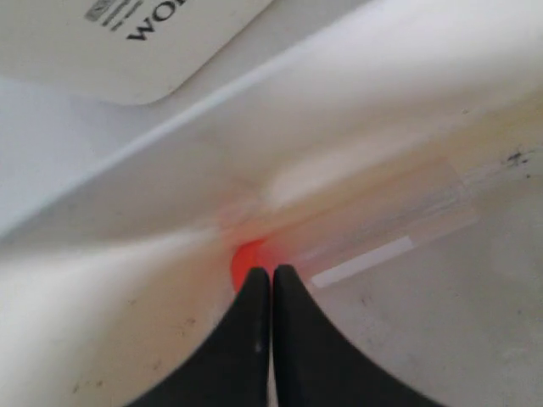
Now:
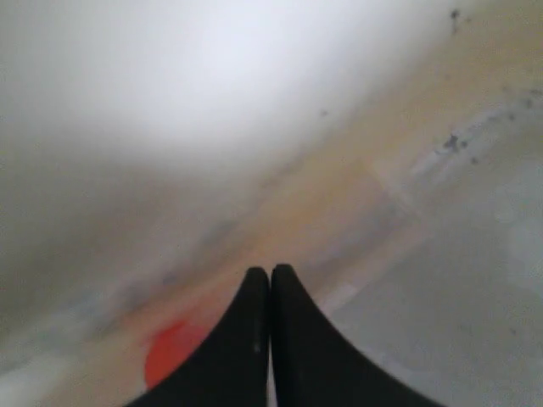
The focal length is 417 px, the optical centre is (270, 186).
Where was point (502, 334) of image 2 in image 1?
[507, 306]
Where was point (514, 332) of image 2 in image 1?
[516, 306]
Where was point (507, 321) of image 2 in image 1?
[514, 298]
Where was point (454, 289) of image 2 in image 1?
[481, 265]
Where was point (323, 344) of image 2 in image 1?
on the gripper
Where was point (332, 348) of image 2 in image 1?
on the gripper
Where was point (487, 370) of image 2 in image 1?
[487, 328]
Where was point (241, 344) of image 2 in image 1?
on the gripper
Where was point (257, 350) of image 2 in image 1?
on the gripper
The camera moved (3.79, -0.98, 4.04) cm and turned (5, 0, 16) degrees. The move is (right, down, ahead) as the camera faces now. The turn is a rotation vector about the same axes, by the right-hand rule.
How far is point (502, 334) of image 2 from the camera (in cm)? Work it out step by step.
In image 1: (507, 306)
Lens distortion: small
Without the rotation = (507, 306) rotated by (-5, 0, -16) degrees = (542, 273)
Shift in y = 273 − 334 = -61 px
Pixels from centre = 273 − 186 = 87 px
Depth = (focal length × move down − pixels from centre × move ahead) / shift = (417 × (-0.98) − 87 × 4.04) / (-61) = (-408.66 − 351.48) / (-61) = -760.14 / (-61) = 12.5 cm
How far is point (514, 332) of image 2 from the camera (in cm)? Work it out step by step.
In image 1: (516, 306)
Lens distortion: small
Without the rotation = (516, 306) rotated by (-5, 0, -16) degrees = (551, 271)
Shift in y = 271 − 332 = -61 px
Pixels from centre = 271 − 186 = 85 px
Depth = (focal length × move down − pixels from centre × move ahead) / shift = (417 × (-0.98) − 85 × 4.04) / (-61) = (-408.66 − 343.4) / (-61) = -752.06 / (-61) = 12.3 cm
